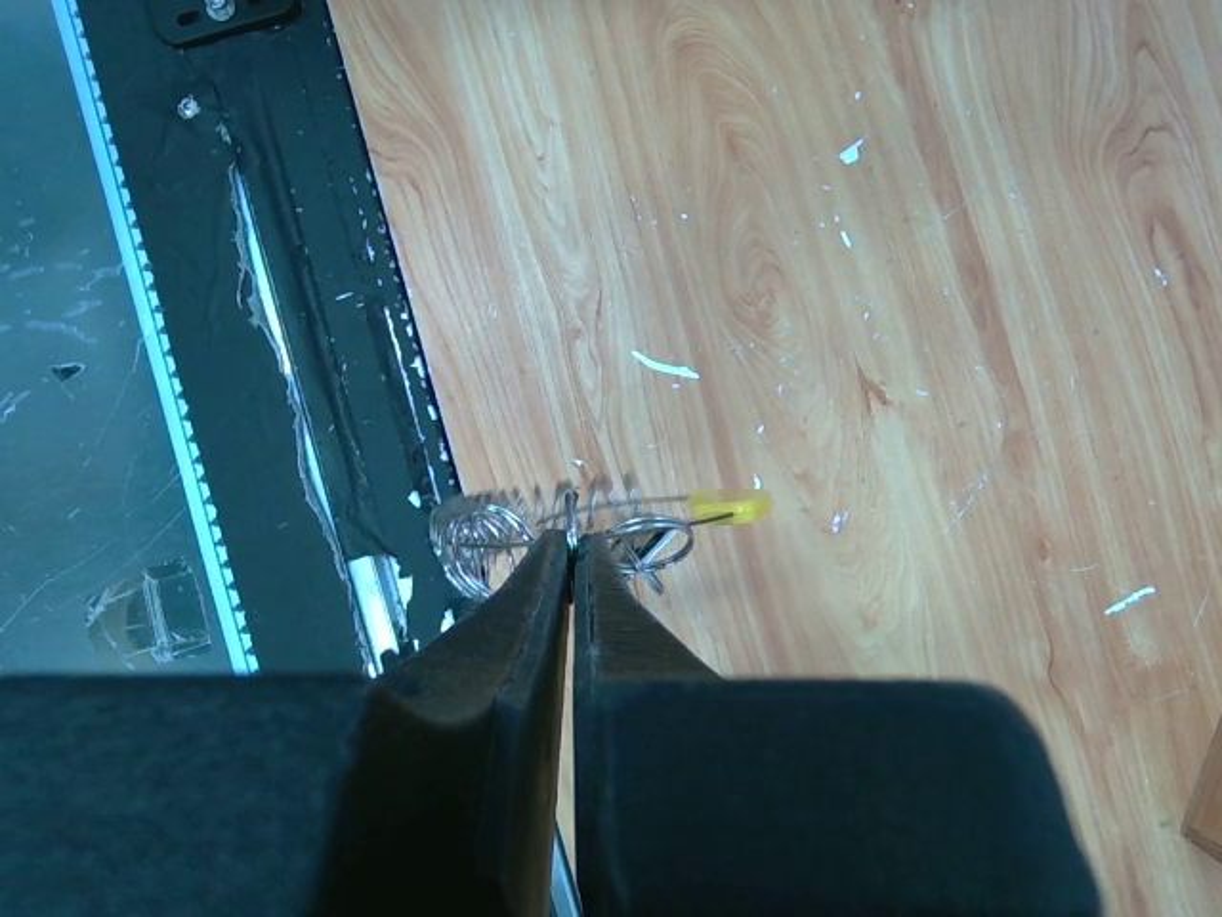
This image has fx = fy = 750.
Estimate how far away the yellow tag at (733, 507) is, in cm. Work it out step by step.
True span ≈ 3.8 cm
Endpoints: (690, 509), (770, 506)
Span in pixels = √((770 - 690)² + (509 - 506)²) = 80 px
Depth = focal length × true span / span in pixels = 750 × 3.8 / 80 = 35.6 cm
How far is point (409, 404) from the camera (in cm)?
36.3
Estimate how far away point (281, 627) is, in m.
0.360
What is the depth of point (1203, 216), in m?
0.354
